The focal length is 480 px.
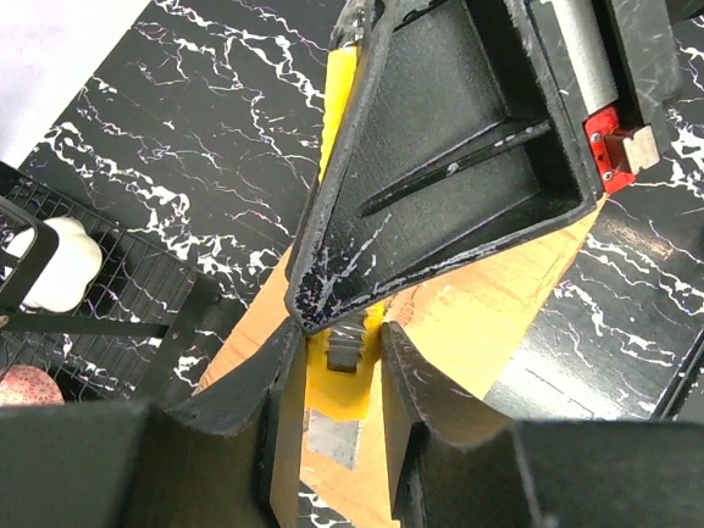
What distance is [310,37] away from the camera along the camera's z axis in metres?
0.54

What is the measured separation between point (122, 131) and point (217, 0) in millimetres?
195

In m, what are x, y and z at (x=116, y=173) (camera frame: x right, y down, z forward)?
(-0.269, -0.103, 0.540)

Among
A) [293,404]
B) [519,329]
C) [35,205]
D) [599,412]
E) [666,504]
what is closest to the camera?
[666,504]

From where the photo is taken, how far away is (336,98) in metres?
0.12

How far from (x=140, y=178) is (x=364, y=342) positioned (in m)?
0.47

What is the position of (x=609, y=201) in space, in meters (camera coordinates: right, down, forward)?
(0.248, -0.060, 0.455)

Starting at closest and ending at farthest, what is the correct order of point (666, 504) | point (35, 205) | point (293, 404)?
1. point (666, 504)
2. point (293, 404)
3. point (35, 205)

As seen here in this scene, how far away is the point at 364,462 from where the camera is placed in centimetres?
27.0

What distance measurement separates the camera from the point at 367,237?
0.386ft

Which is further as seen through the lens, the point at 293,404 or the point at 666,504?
the point at 293,404

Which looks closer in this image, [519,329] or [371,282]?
[371,282]

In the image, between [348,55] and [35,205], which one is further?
[35,205]

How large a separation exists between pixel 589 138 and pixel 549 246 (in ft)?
0.62

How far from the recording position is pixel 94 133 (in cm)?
55.6

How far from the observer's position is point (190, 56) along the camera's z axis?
55.8 centimetres

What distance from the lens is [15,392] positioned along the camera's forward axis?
0.44 m

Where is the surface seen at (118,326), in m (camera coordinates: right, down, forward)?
(-0.176, 0.047, 0.358)

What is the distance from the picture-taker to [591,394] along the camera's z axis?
16.68 inches

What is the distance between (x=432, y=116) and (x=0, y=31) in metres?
0.57

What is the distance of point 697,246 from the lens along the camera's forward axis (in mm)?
436

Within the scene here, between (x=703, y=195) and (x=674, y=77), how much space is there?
43.9 cm

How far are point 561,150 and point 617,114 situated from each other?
1.6cm
